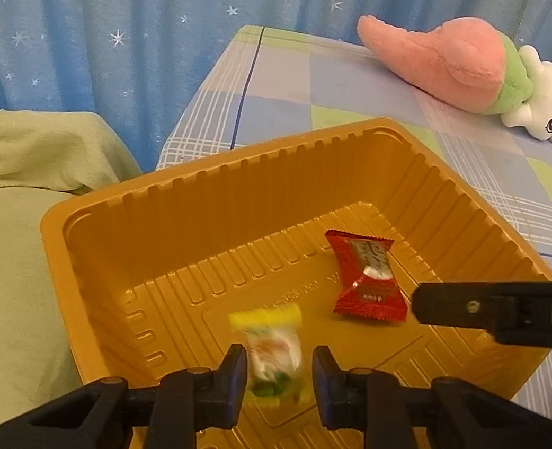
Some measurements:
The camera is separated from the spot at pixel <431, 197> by 28.6 cm.
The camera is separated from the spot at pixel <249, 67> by 48.4 cm.
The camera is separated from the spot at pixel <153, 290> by 24.7 cm.
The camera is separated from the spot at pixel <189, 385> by 8.9 cm.
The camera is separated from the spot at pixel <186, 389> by 8.7 cm.
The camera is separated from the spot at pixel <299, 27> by 65.1 cm.
